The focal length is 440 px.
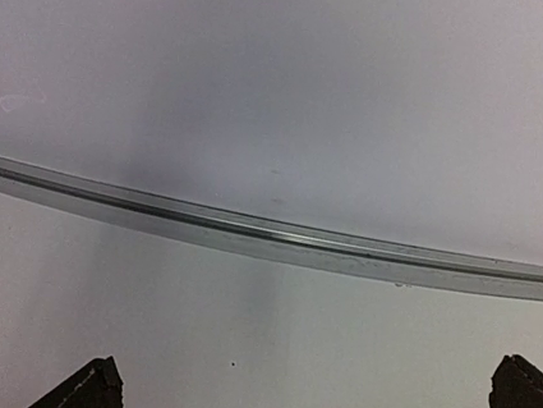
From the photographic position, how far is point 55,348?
26.1cm

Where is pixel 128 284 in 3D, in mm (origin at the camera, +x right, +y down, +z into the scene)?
(-102, 58, 298)

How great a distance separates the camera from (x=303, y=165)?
311 mm

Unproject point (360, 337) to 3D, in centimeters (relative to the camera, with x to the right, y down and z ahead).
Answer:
(6.4, 9.9, 30.6)

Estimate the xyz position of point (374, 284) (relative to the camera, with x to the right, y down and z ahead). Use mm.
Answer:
(81, 64, 334)

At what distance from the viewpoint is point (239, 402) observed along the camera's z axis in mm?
266

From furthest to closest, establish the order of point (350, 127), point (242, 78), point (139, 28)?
point (350, 127) → point (242, 78) → point (139, 28)

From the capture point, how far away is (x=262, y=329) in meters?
0.30

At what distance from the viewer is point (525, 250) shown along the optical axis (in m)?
0.37

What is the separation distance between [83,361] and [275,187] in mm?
190

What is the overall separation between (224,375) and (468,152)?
0.23 m

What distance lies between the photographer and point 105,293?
290 mm

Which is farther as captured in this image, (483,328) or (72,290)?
(483,328)

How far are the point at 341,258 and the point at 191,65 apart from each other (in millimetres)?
195

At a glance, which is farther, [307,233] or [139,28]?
[307,233]

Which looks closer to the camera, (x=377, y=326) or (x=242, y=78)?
(x=242, y=78)

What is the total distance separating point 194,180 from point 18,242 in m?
0.15

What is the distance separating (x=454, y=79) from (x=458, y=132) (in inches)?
1.75

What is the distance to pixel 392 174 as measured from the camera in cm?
30.7

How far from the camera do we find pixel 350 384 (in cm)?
28.5

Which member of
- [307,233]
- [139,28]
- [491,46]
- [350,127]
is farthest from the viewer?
[307,233]

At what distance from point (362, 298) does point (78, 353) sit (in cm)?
21.0

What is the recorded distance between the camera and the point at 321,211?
0.35m
